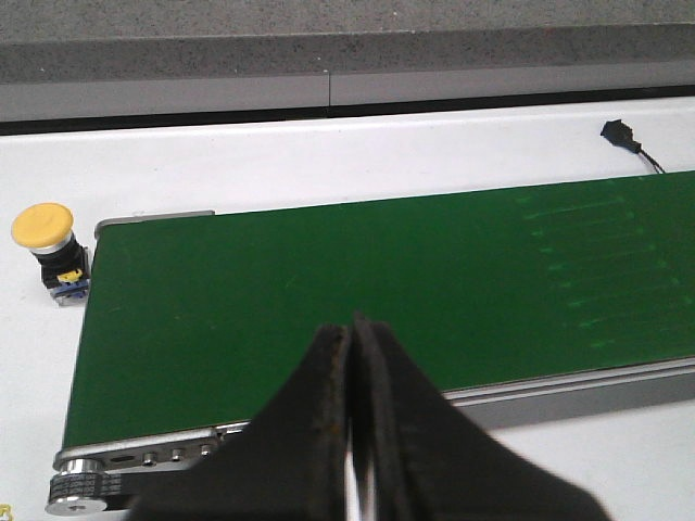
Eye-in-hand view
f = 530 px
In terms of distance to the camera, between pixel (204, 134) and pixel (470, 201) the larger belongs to pixel (204, 134).
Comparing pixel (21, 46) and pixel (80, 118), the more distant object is pixel (80, 118).
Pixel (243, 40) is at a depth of 18.8 inches.
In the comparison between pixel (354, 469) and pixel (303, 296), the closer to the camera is pixel (354, 469).
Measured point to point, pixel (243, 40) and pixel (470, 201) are 9.9 inches apart.
